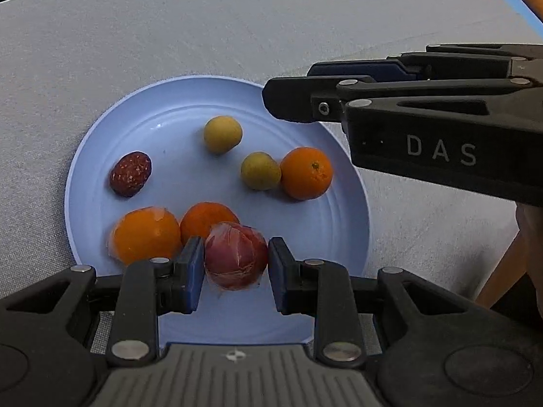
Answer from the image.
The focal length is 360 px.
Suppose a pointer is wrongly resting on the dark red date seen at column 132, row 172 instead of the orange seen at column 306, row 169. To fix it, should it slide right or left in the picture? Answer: right
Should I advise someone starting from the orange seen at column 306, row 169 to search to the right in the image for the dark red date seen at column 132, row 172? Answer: no
